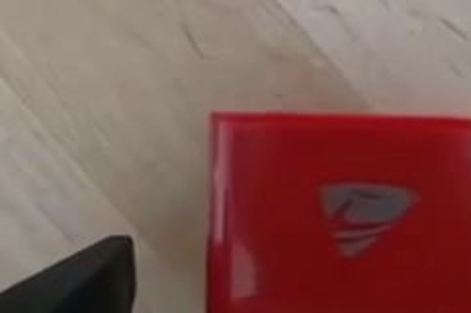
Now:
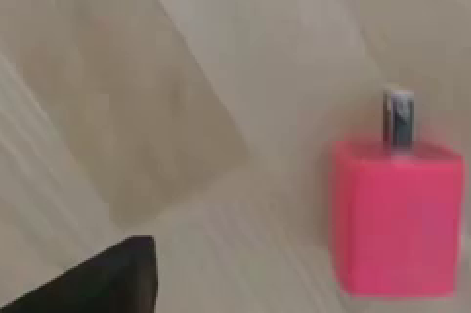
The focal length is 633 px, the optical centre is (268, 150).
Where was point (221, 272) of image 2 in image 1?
out of view
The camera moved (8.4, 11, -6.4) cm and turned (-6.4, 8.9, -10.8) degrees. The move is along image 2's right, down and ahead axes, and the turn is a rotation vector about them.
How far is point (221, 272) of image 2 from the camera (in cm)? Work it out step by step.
Match in image 1: out of view, so can't triangulate
Estimated depth ≈ 20.6 cm
